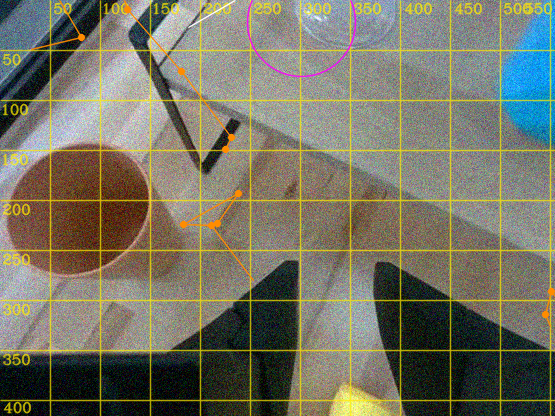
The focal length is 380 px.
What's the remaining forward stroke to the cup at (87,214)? 6.8 in
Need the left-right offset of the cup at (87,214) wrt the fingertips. left by 7.0 in
